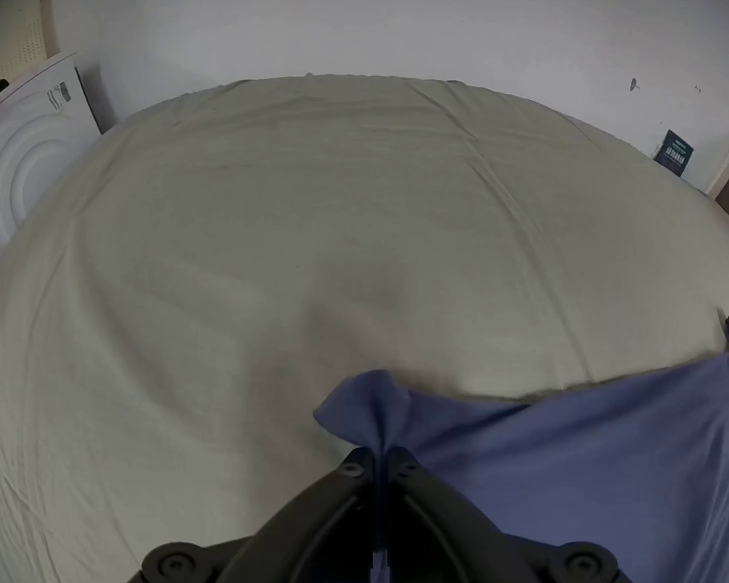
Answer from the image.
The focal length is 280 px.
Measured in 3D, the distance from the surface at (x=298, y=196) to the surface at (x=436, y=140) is 7.8 in.
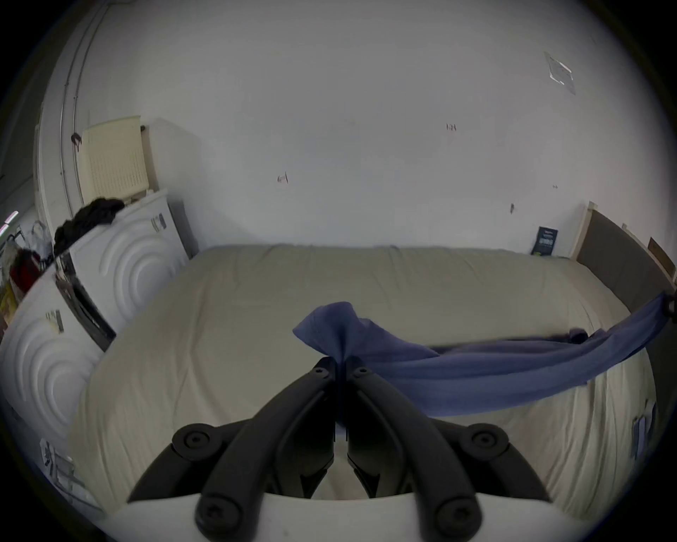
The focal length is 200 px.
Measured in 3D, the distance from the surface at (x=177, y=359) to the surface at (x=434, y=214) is 32.0 in.
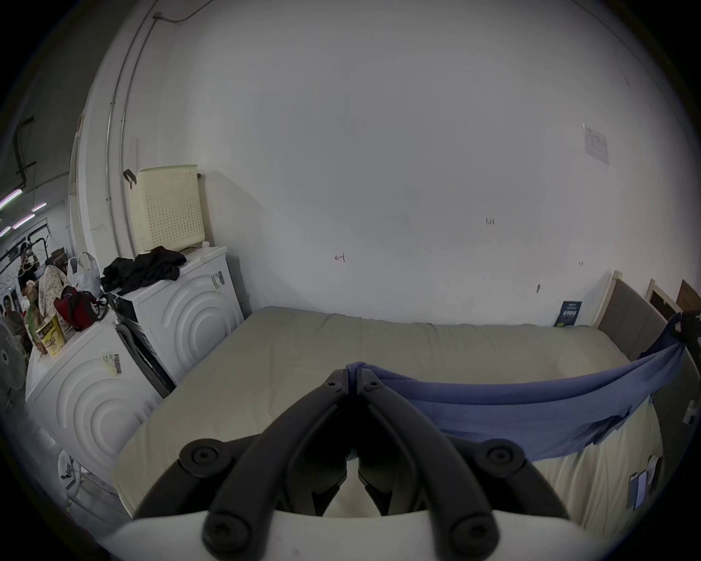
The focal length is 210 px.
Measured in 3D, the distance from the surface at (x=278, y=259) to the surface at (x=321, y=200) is 15.5 in.
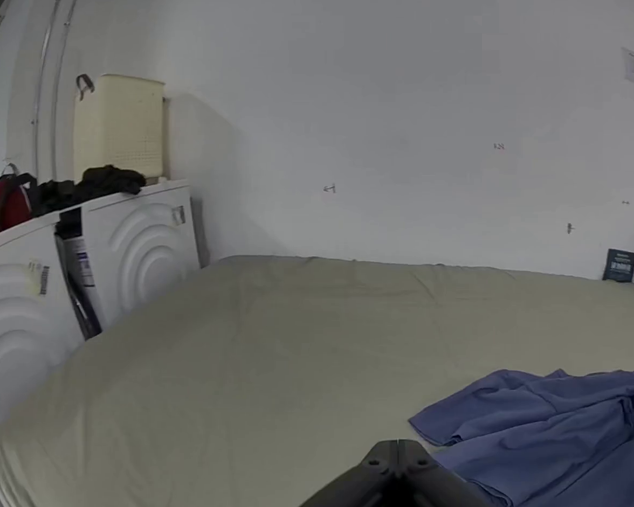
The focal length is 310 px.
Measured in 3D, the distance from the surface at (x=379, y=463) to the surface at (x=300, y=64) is 54.7 in.
